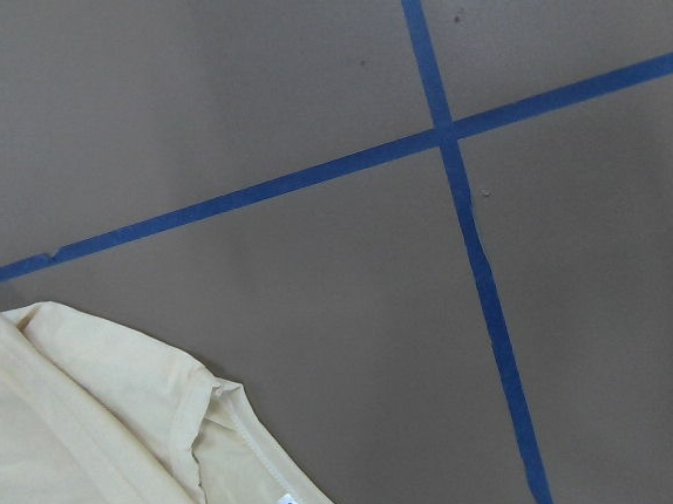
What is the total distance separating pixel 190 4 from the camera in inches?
12.87

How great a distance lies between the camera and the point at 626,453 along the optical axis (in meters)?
0.272

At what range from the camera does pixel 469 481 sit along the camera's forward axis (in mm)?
292

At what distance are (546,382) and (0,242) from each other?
353mm

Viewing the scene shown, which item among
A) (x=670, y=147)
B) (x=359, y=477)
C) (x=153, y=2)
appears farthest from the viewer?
(x=153, y=2)

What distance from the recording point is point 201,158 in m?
0.327

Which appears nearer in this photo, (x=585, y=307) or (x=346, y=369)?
(x=585, y=307)

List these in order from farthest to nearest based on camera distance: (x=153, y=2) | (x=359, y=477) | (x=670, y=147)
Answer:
(x=153, y=2) → (x=359, y=477) → (x=670, y=147)

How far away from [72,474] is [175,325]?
0.122m

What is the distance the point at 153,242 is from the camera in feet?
1.101

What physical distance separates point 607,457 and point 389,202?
0.566 ft

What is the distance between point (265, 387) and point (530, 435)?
14.9cm

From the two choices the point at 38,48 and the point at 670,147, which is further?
the point at 38,48

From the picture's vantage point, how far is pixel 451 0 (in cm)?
29.0

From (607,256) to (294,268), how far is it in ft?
0.545

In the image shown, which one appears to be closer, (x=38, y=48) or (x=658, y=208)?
(x=658, y=208)

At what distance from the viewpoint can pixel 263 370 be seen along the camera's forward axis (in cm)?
32.0

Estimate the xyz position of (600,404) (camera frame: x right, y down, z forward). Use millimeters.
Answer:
(134, 78, 275)

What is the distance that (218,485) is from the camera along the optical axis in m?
0.325

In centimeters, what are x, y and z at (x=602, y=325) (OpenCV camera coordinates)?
(13.4, 3.7, 27.4)

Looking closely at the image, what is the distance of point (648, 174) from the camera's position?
268 millimetres

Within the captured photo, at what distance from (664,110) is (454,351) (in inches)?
6.27

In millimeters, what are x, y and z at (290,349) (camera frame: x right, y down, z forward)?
(-27, 57, 316)
